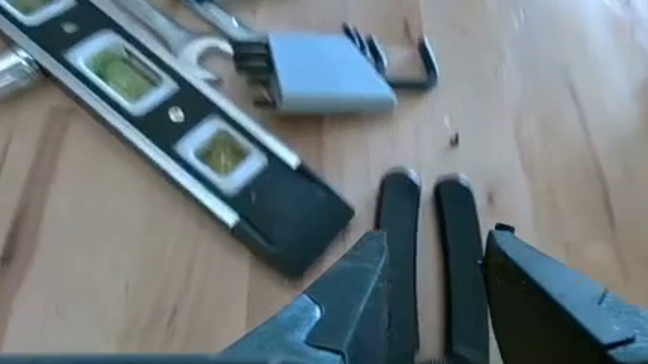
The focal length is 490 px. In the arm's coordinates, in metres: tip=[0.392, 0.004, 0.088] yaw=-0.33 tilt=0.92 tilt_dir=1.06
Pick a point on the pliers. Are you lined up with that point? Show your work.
Pliers: at (399, 234)
Where the gripper would land, going straight down: (364, 338)
Error right in the image ≈ 0.013 m
Error up in the image ≈ 0.042 m
Image right, in the arm's axes = (cos(yaw), sin(yaw)) = (cos(-0.33), sin(-0.33)) = (0.946, -0.324)
Image up, in the arm's axes = (-sin(yaw), cos(yaw)) = (0.324, 0.946)
Move = error right × image right + error up × image up = 0.013 × (0.946, -0.324) + 0.042 × (0.324, 0.946) = (0.026, 0.036) m
Target = tip + move = (0.392, 0.004) + (0.026, 0.036) = (0.418, 0.040) m
Distance to move = √(0.026² + 0.036²) = 0.044 m
Lined up (within 0.02 m)? 0.044 ≥ 0.02, so no
